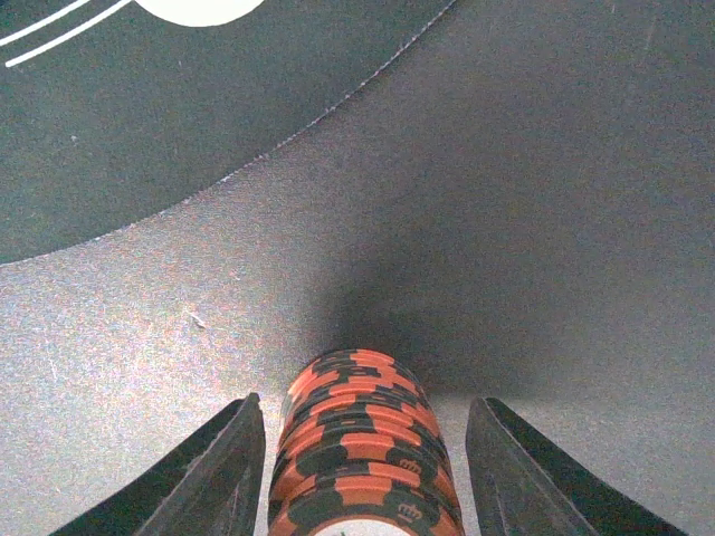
How far away does point [618, 354] sit from the point where this was shot? 11.6 cm
If you stretched a string from point [177, 479] straight to point [107, 306], how long would it be? 7.8 cm
Give an estimate of the distance between point [566, 197] and point [644, 67]. 3.4 cm
Guess how far point [107, 306] is from the lens. 12.1 cm
Guess how far point [294, 188] is from the lens. 11.1 cm
Camera-to-point [55, 49] range? 10.5 cm
